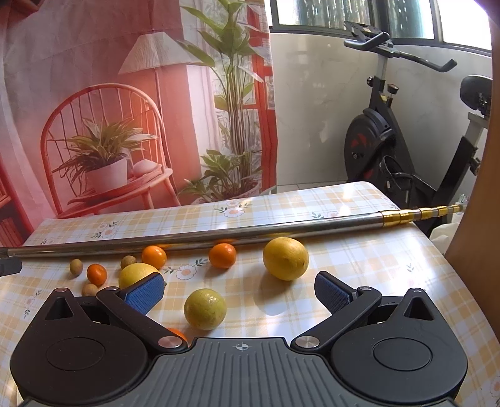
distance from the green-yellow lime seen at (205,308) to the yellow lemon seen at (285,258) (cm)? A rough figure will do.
11 cm.

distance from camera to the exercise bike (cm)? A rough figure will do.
83 cm.

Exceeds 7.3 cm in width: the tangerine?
No.

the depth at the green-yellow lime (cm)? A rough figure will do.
23 cm.

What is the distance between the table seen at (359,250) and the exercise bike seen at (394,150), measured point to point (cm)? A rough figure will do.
79 cm.

